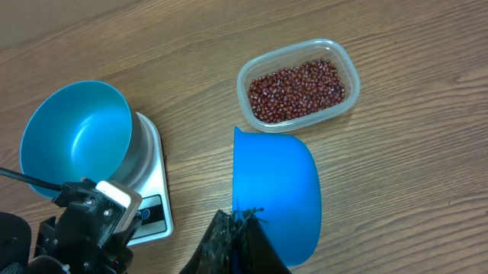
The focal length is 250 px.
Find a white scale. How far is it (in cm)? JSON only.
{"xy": [146, 181], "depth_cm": 38.0}
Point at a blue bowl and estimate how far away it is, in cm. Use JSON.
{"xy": [78, 133], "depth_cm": 39.6}
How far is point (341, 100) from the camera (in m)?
0.347
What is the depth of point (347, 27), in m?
0.434
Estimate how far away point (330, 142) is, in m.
0.378
